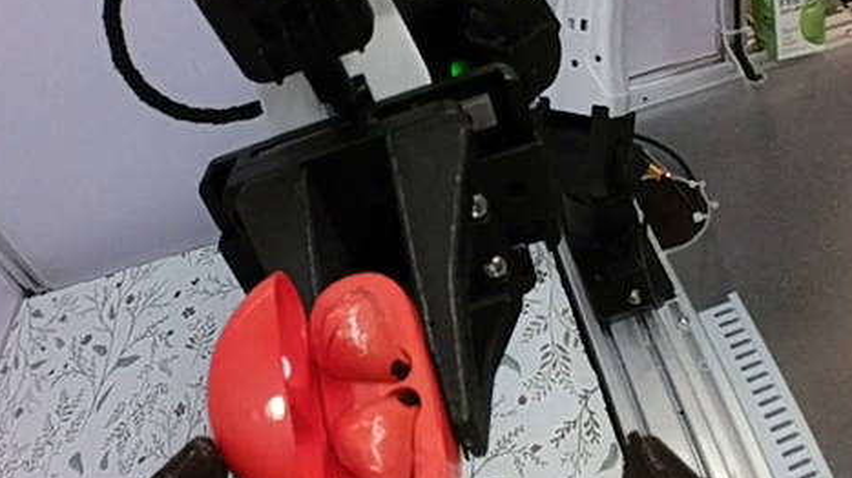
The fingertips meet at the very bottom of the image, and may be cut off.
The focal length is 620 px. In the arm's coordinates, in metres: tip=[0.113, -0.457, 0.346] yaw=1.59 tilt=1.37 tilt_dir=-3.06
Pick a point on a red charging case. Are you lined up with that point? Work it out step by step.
Red charging case: at (329, 402)
Going straight down, the gripper lands at: (426, 472)
Error right in the picture ≈ -0.017 m
Error up in the picture ≈ 0.012 m
Picture right, in the arm's axes = (cos(yaw), sin(yaw)) = (cos(1.59), sin(1.59)) = (-0.019, 1.000)
Picture up, in the arm's axes = (-sin(yaw), cos(yaw)) = (-1.000, -0.019)
Move = error right × picture right + error up × picture up = -0.017 × (-0.019, 1.000) + 0.012 × (-1.000, -0.019) = (-0.012, -0.017) m
Goal = tip + move = (0.113, -0.457) + (-0.012, -0.017) = (0.101, -0.474) m
Distance to move = √((-0.012)² + (-0.017)²) = 0.021 m
Lined up (within 0.02 m)? 0.021 ≥ 0.02, so no
